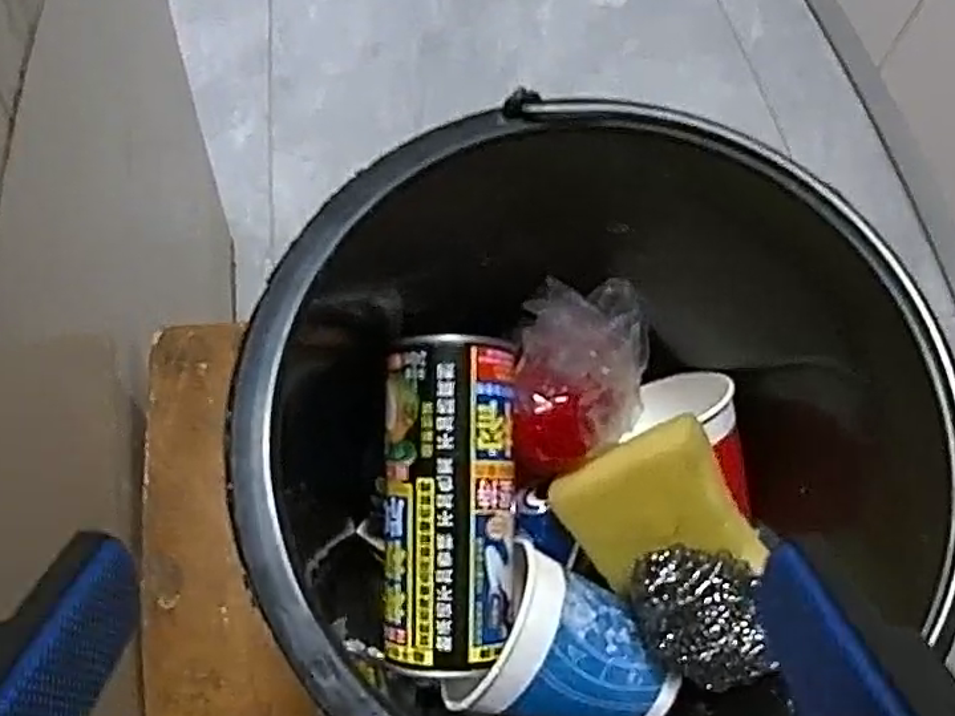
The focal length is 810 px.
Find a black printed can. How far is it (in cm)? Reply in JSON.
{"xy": [444, 504], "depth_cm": 29.7}
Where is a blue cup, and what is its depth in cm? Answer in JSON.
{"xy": [570, 643], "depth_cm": 29.2}
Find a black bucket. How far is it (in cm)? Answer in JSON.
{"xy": [949, 371], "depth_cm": 23.9}
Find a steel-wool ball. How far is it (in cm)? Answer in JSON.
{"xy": [696, 617], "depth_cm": 28.6}
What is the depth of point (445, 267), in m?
0.318
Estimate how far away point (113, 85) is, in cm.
48.3
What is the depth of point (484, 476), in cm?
30.2
